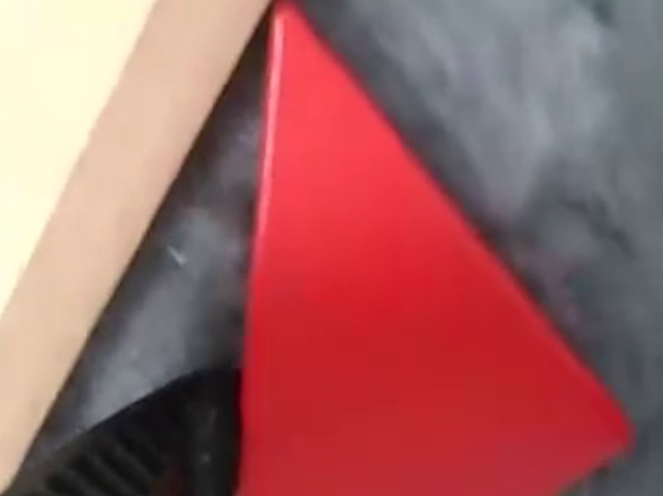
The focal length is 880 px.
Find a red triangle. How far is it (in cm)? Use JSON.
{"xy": [394, 361], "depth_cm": 10.7}
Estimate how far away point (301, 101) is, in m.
0.10
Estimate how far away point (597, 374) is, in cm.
11.5
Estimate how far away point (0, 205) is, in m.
0.11
